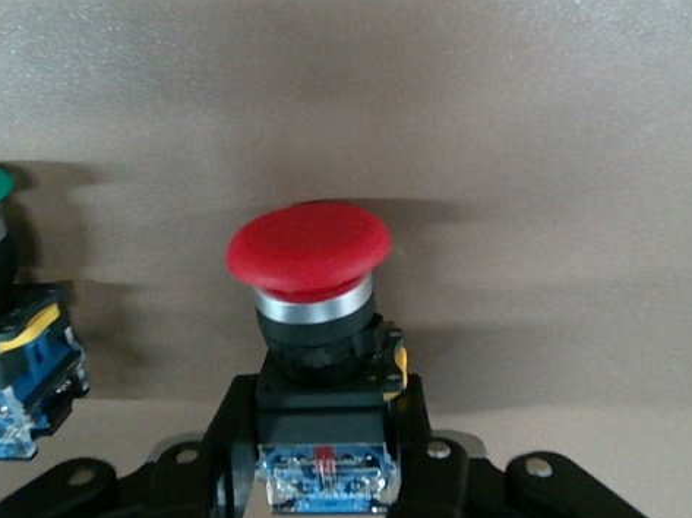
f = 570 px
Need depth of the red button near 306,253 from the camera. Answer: Estimated at 13.3 cm.
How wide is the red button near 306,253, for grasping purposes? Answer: Maybe 3.9 cm.
